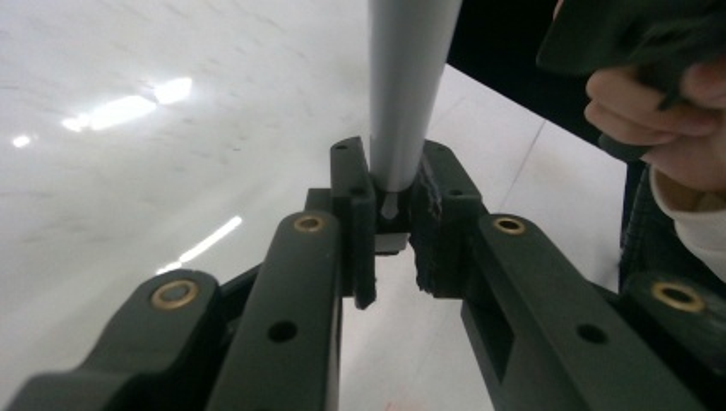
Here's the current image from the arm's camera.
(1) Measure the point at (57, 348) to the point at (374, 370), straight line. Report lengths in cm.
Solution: 13.2
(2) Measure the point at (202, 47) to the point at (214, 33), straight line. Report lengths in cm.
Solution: 1.1
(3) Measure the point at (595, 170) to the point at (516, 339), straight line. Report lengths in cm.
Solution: 44.2
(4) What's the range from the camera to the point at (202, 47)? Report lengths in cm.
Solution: 16.7
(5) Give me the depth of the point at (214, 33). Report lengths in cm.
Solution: 17.3
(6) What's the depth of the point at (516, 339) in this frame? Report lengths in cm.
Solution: 6.3
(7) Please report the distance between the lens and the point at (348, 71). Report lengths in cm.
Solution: 24.1
